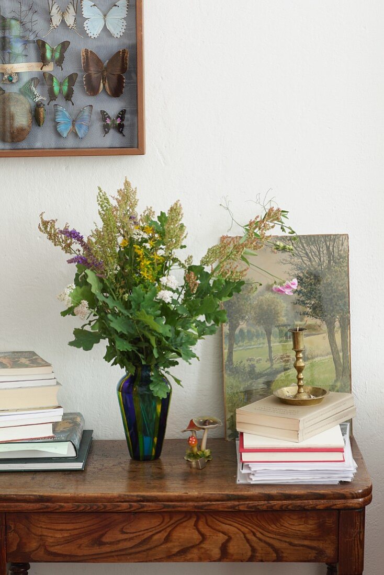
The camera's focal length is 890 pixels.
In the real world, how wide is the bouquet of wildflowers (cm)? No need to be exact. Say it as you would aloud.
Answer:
Forty-three centimetres
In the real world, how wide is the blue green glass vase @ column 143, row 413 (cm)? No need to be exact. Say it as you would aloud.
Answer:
Nine centimetres
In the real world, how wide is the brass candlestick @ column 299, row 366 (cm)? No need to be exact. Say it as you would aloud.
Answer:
Ten centimetres
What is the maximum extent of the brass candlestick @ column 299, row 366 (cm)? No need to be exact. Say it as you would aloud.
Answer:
Fifteen centimetres
